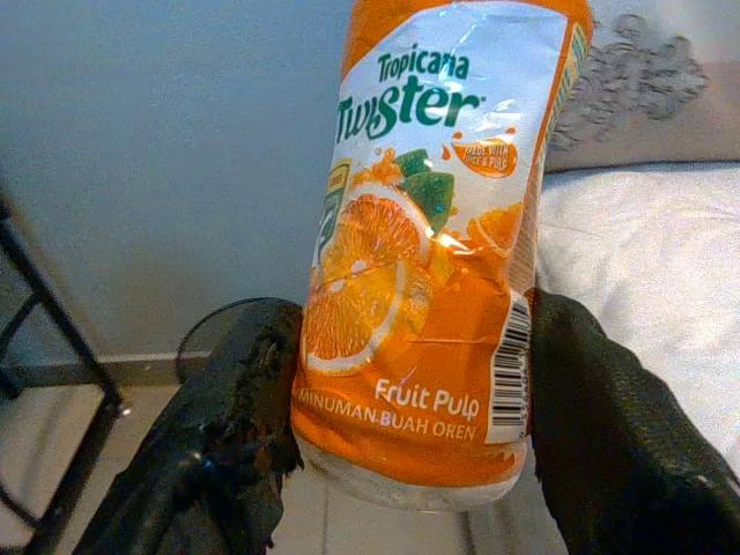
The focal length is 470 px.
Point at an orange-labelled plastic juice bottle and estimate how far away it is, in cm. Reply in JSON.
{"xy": [412, 392], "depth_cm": 7.2}
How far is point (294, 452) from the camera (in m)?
0.08
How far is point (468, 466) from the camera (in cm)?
7.4
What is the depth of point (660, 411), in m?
0.06
